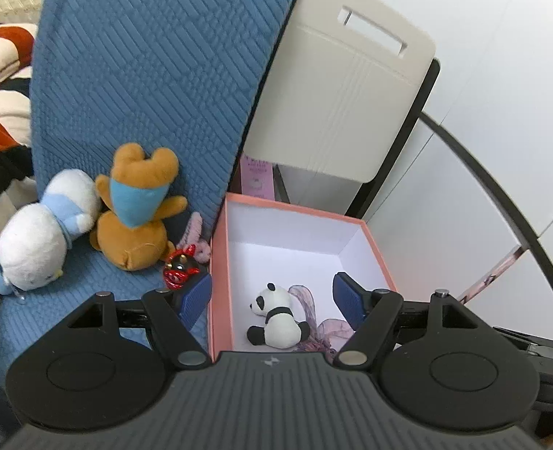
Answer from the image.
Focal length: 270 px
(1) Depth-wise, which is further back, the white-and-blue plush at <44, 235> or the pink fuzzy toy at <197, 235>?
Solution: pink fuzzy toy
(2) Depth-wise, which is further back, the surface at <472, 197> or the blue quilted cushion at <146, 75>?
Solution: surface at <472, 197>
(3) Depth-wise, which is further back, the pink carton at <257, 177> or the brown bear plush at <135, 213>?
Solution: pink carton
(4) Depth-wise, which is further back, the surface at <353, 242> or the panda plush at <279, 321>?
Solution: surface at <353, 242>
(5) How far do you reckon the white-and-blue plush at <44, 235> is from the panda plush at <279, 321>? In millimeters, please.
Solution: 359
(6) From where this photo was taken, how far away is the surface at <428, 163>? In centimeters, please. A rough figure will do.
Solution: 53
